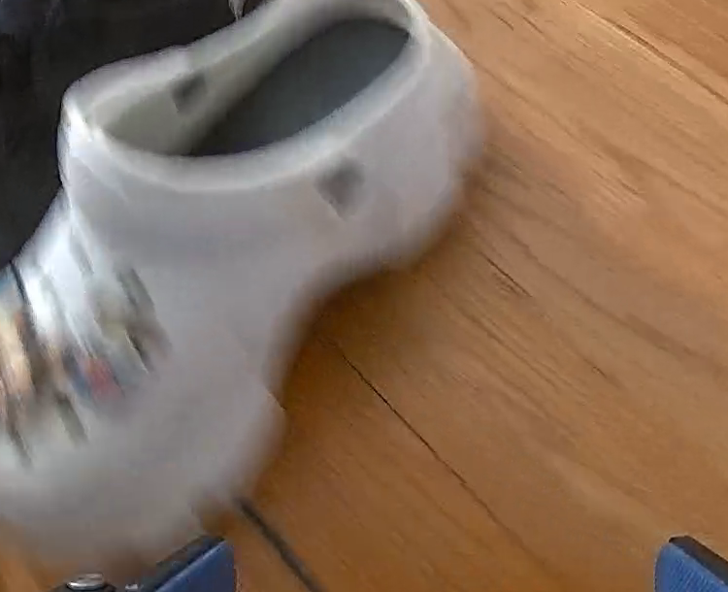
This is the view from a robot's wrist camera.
Input: What distance is the point at (x=22, y=148) from the camera at?
Output: 281 millimetres
Input: need distance the point at (x=653, y=379) to the point at (x=526, y=555)
Output: 72 millimetres
Input: What distance is there between the point at (x=166, y=47) and the point at (x=563, y=506)?
Output: 224 millimetres
Input: Which one is more distant from the lens: the point at (x=166, y=47) or the point at (x=653, y=379)?
Output: The point at (x=166, y=47)
Input: distance from camera to the point at (x=507, y=67)?
Output: 278 millimetres
Input: How far is the point at (x=507, y=67) located from the point at (x=536, y=269)?
Output: 87 millimetres
Input: Depth of the point at (x=526, y=555) from the viewer?
Output: 220 millimetres
Input: Along the viewing direction, how far away is the point at (x=563, y=506)?
Output: 223 millimetres
